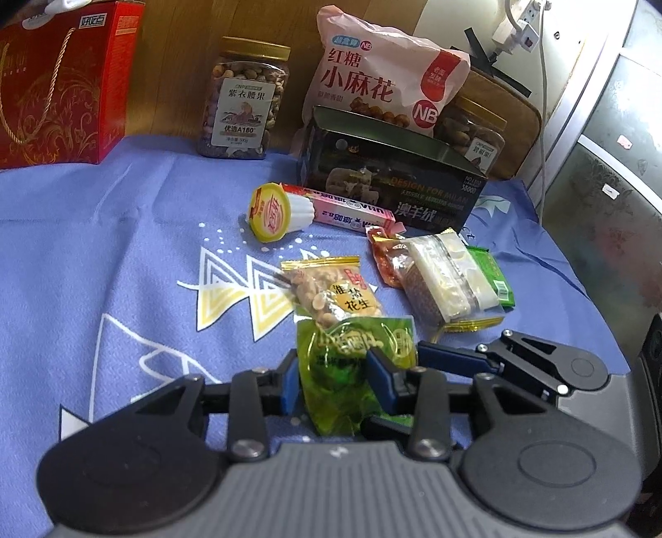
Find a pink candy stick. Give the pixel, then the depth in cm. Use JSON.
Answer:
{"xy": [352, 207], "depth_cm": 28.6}

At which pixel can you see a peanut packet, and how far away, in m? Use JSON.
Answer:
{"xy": [331, 290], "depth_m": 0.202}

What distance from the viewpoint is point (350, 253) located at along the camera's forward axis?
0.266m

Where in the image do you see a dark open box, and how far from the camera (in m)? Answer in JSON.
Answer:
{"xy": [397, 174], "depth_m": 0.298}

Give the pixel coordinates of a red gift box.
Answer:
[62, 83]

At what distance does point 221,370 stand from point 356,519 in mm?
132

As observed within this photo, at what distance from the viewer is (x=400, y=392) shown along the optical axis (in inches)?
3.80

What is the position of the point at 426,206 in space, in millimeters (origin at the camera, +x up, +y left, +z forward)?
(88, -99, 330)

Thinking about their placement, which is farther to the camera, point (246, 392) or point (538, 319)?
point (538, 319)

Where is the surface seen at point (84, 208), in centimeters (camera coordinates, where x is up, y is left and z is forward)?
(6.6, 22.3, 19.5)

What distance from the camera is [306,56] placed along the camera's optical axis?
35.3cm

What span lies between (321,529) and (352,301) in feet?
0.542

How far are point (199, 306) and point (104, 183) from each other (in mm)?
191

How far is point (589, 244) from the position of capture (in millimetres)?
489

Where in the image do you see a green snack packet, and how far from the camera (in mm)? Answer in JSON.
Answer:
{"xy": [356, 364], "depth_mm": 136}

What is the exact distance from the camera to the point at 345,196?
310mm

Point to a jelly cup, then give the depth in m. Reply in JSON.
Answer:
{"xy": [277, 211], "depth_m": 0.230}

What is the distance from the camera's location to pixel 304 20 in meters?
0.310

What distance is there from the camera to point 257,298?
20.2 cm

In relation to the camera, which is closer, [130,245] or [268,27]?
[130,245]

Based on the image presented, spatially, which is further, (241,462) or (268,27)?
(268,27)

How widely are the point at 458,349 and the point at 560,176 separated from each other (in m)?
0.625

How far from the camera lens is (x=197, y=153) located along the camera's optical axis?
0.335m
